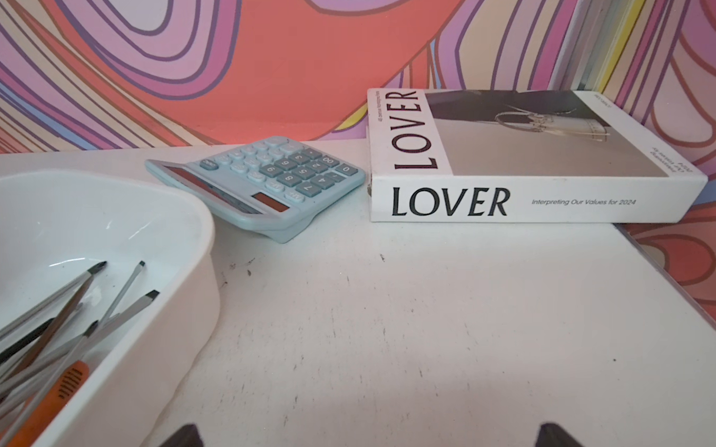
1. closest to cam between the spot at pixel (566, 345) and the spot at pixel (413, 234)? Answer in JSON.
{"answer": "spot at pixel (566, 345)"}
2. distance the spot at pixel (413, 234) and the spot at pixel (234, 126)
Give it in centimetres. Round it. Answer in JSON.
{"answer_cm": 27}
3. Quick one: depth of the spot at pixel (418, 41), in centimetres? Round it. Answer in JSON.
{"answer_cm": 40}
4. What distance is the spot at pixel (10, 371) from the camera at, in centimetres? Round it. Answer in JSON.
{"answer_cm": 20}
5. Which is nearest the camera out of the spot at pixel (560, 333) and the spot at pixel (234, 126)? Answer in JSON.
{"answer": "spot at pixel (560, 333)"}
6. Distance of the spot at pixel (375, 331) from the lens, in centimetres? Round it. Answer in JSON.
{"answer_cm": 21}
